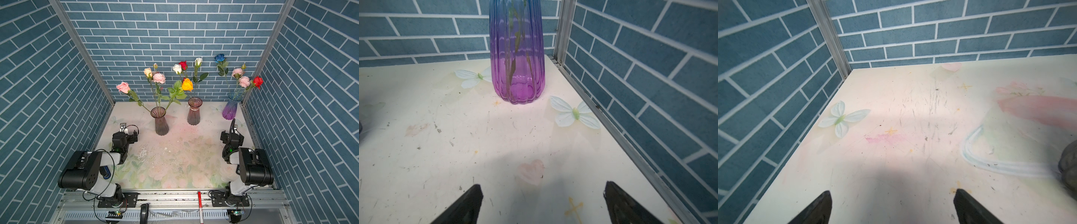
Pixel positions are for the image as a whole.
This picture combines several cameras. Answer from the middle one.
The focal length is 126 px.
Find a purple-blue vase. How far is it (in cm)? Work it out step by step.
Location: (517, 58)
Endpoints: (490, 52), (544, 50)
Apparent size = sqrt((544 - 490)^2 + (52 - 50)^2) = 54 px
True size ≈ 9.1 cm
Depth = focal length * true size / apparent size = 126 * 9.1 / 54 = 21.2 cm
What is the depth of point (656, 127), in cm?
23.4
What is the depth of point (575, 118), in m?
0.255
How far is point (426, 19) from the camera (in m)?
0.299
